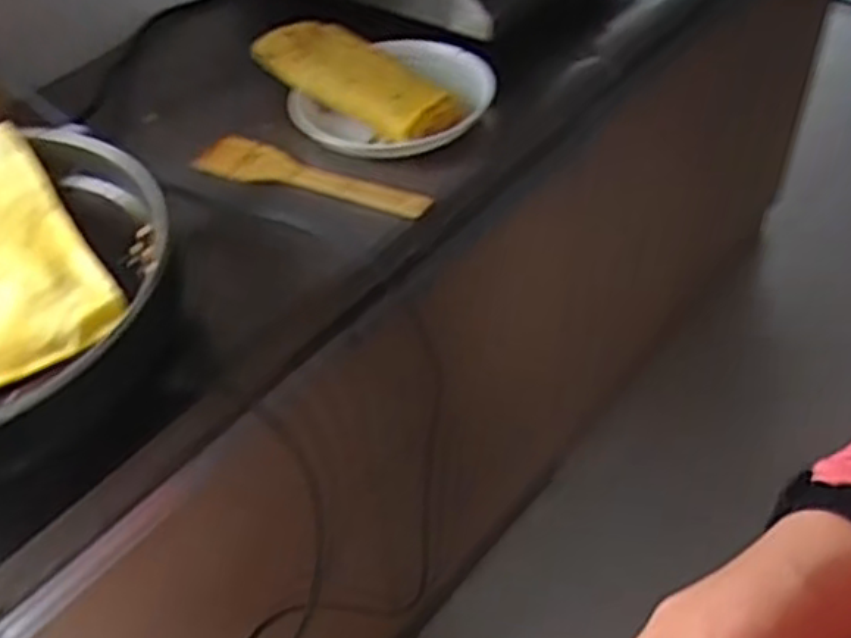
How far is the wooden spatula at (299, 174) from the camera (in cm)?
87.3
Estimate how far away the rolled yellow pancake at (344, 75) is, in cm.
91.7
